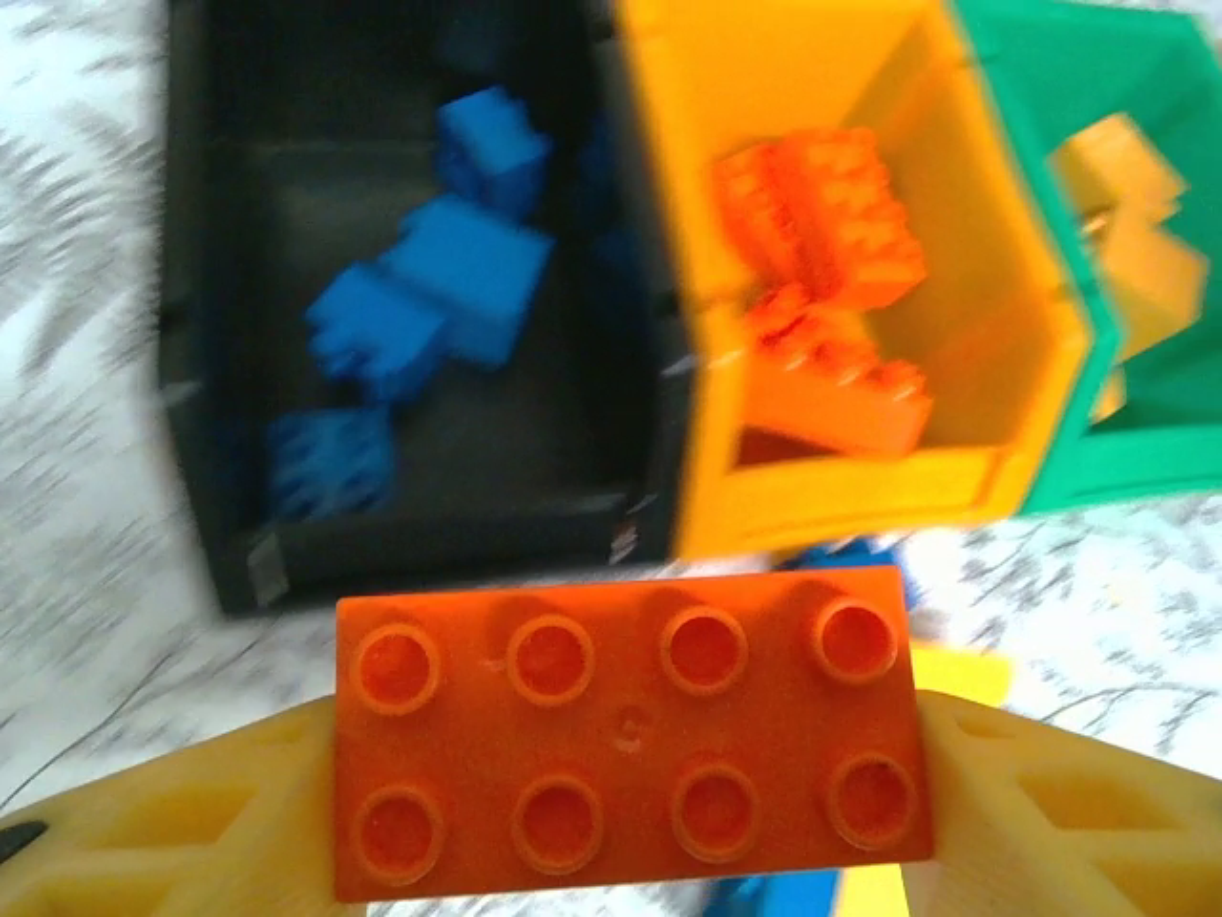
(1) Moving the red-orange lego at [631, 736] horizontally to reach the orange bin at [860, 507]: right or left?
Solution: Right.
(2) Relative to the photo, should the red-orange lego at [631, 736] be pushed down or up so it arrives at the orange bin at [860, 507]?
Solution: Up.
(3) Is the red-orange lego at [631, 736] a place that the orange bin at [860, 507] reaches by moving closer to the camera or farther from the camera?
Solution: Closer.
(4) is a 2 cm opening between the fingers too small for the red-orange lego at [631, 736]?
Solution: Yes.
